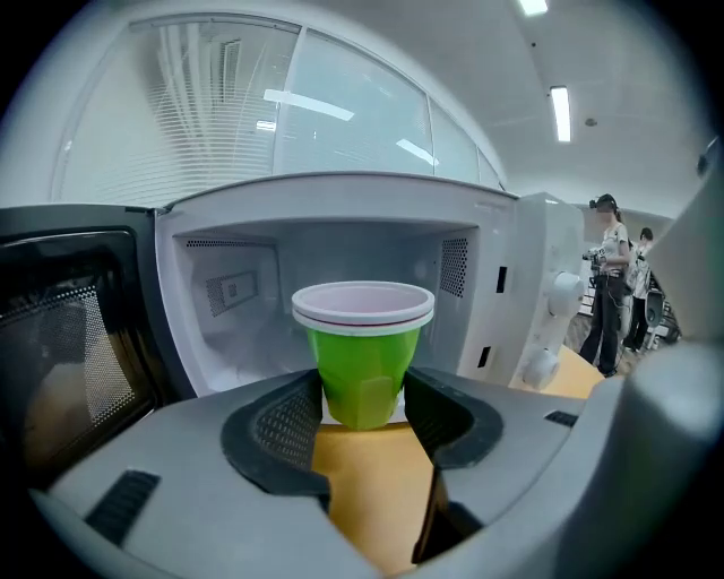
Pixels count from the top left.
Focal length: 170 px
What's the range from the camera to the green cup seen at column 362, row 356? 7.1 cm or so.
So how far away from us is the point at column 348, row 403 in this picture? It's 8.4 cm away.
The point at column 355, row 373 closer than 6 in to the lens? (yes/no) Yes.
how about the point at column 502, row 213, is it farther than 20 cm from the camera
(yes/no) No.
